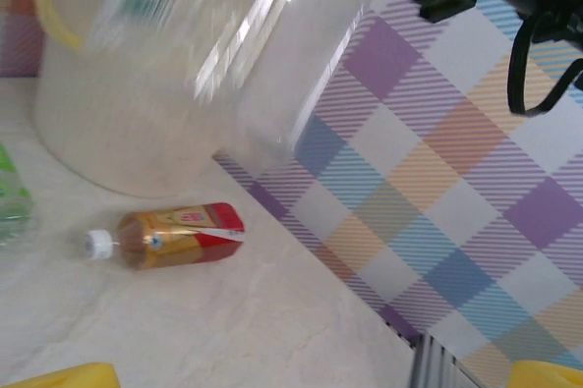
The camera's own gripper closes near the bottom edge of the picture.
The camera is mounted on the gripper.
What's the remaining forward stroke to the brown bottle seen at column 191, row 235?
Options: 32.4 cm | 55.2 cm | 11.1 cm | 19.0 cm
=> 32.4 cm
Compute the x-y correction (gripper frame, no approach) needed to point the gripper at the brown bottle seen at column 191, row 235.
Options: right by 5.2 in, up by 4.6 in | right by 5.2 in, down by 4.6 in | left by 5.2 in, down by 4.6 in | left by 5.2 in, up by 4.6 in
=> left by 5.2 in, down by 4.6 in
